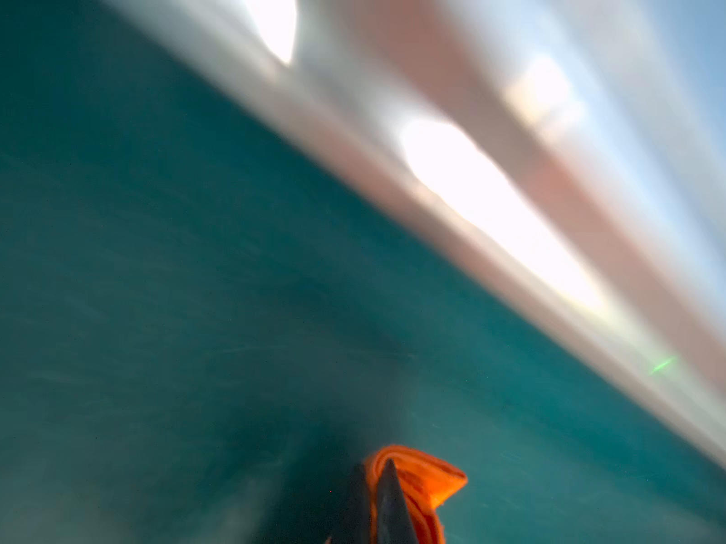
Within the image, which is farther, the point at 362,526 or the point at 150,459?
the point at 150,459

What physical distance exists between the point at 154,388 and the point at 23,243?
0.156 ft

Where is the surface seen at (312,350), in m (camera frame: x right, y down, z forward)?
(-0.017, 0.025, 0.104)

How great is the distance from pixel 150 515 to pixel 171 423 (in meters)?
0.023

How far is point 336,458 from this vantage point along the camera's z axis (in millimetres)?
103

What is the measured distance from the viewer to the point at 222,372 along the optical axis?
93 mm

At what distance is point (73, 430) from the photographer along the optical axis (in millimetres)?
80

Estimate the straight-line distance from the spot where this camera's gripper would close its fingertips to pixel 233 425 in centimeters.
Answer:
4.3

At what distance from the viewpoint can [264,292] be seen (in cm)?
10.4

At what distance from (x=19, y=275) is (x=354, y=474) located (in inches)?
3.93

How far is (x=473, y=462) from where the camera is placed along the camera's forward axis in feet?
0.430

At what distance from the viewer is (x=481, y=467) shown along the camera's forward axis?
133 millimetres

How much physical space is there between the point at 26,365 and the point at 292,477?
3.00 inches

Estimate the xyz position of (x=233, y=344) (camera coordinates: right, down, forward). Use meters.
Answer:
(-0.041, 0.021, 0.096)

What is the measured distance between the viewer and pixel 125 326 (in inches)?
3.45

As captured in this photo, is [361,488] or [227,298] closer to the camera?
[361,488]

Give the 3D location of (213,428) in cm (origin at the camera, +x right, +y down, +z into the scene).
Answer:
(-4.5, 4.4, 9.1)

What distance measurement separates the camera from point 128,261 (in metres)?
0.090

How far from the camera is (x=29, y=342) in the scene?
7.9 cm

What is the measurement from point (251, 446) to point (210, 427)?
14 millimetres

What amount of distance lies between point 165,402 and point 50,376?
27 millimetres

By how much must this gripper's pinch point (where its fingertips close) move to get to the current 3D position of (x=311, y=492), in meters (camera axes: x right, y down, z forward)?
(-0.019, 0.013, 0.007)
